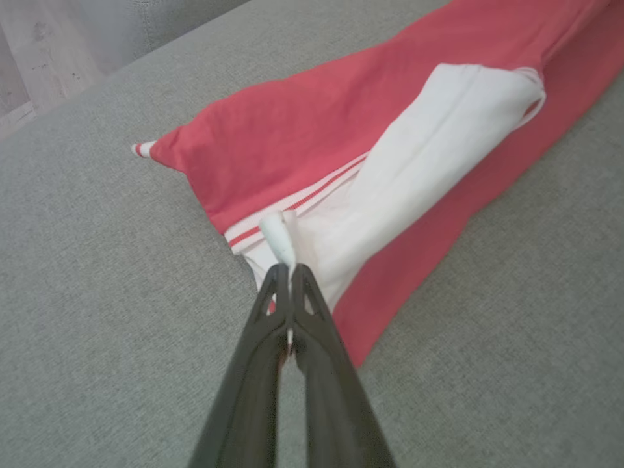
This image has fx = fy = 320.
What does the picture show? A dark gripper is pinching a piece of red and white fabric on a grey, fabric-covered surface.
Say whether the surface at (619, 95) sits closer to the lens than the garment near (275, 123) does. No
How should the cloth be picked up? Pinch a fold or edge of the fabric firmly between the jaws and lift it slowly so it doesn't slip.
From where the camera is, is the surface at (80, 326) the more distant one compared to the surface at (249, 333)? Yes
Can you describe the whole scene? A red cloth item with white parts and striped trim lies crumpled on a grey textile surface. The dark jaws of a gripper reach in from the bottom and hold a bit of the white fabric. A patch of pale, wood-look floor is visible in the top left corner.
